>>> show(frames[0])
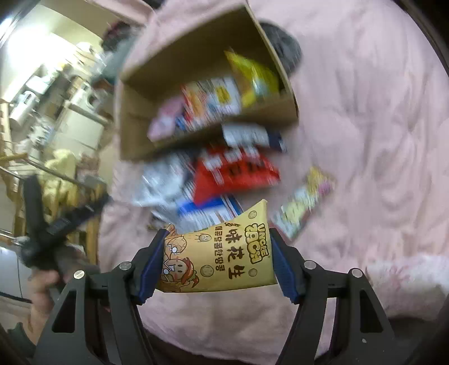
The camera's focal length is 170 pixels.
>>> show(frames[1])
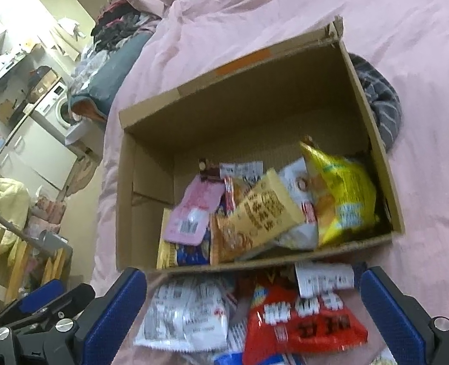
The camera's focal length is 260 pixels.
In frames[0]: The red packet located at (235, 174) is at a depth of 189 millimetres.
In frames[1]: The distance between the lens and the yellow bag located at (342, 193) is 196 millimetres.
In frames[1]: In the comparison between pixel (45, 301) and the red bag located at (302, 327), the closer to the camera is the red bag located at (302, 327).
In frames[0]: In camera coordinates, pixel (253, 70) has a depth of 177 millimetres.
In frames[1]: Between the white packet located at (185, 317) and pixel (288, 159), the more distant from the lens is pixel (288, 159).
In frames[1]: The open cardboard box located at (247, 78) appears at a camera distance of 253 millimetres.
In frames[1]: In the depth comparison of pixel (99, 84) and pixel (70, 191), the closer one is pixel (99, 84).
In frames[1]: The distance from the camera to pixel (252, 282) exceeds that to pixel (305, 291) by 64 millimetres.
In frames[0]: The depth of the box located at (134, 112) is 295 millimetres.
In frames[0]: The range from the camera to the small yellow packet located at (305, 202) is 167 millimetres.
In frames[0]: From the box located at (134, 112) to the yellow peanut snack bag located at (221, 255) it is 324 millimetres.
